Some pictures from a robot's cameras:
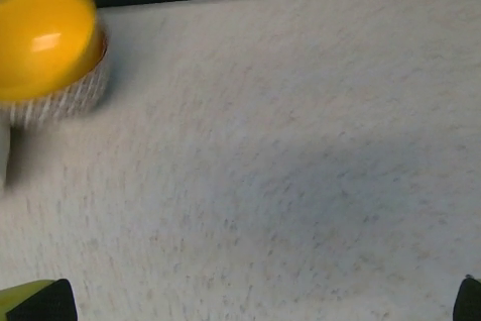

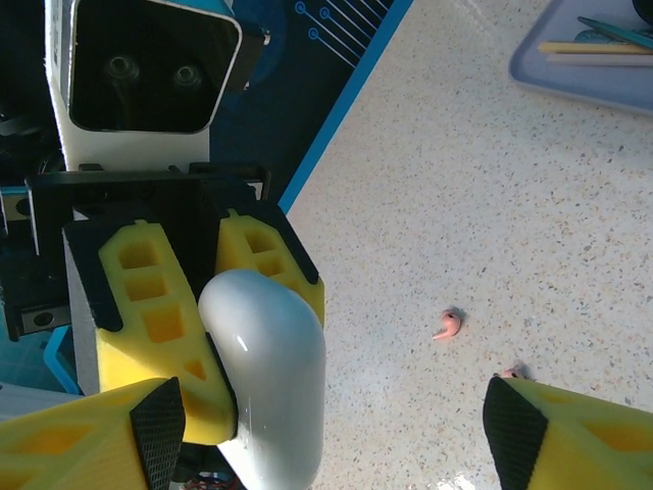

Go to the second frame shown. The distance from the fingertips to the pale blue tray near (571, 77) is 397mm.
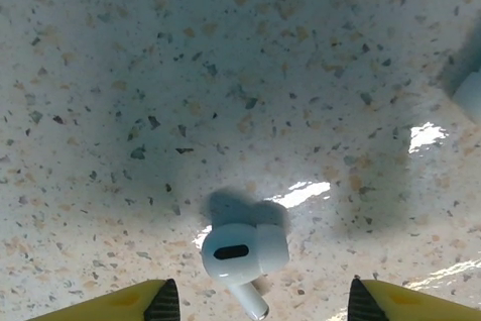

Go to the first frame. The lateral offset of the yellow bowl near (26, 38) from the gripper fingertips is 203mm left.
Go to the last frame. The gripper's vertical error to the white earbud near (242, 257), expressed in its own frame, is 7mm up.
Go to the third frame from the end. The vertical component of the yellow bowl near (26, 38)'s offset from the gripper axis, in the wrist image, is 11mm up.
